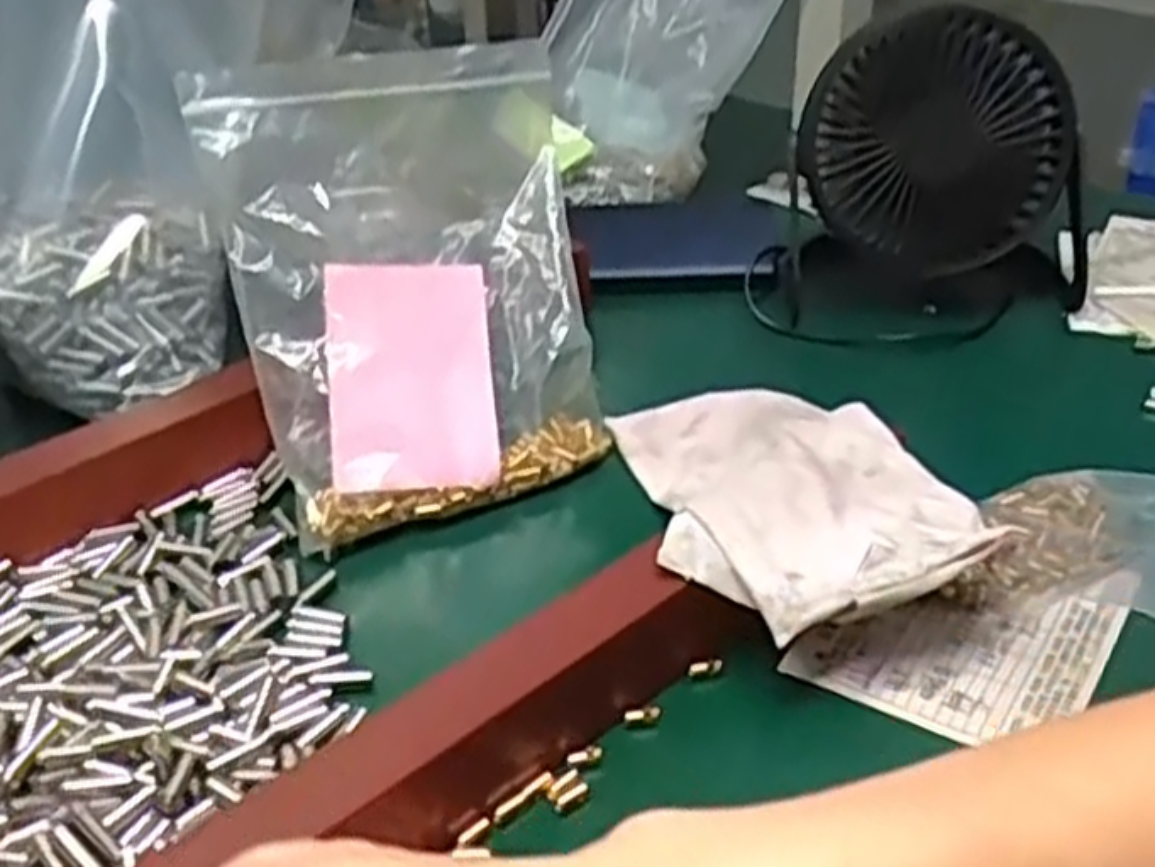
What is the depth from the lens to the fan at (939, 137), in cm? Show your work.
Edge pixels: (945, 4), (943, 277)
Physical size across the view ~ 14.0 cm
Size in pixels = sqrt((945 - 943)**2 + (277 - 4)**2) = 273 px
Focal length ~ 1190 px
Distance = focal length * physical size / size in pixels = 1190 * 14.0 / 273 = 61.0 cm
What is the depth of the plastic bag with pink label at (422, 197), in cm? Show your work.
Edge pixels: (357, 54), (480, 508)
Physical size across the view ~ 19.1 cm
Size in pixels = sqrt((480 - 357)**2 + (508 - 54)**2) = 470 px
Distance = focal length * physical size / size in pixels = 1190 * 19.1 / 470 = 48.4 cm
